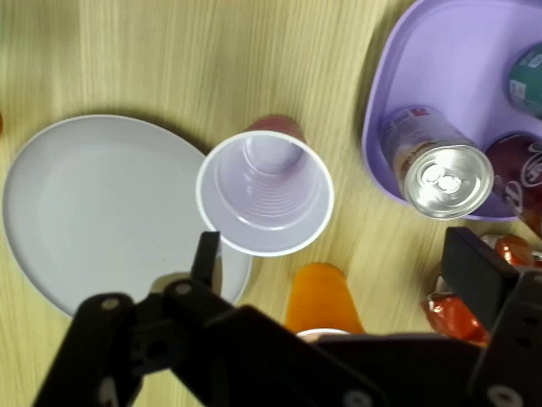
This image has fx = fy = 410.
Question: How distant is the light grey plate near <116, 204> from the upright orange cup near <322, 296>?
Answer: 22.7 centimetres

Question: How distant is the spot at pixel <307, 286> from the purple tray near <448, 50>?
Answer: 23.5 centimetres

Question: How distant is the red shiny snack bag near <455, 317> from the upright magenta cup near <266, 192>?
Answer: 21.5 centimetres

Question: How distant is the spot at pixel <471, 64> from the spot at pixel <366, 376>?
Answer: 33.2 centimetres

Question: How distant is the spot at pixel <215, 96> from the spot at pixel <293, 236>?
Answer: 15.5 centimetres

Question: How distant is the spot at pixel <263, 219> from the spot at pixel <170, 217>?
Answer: 14.0 centimetres

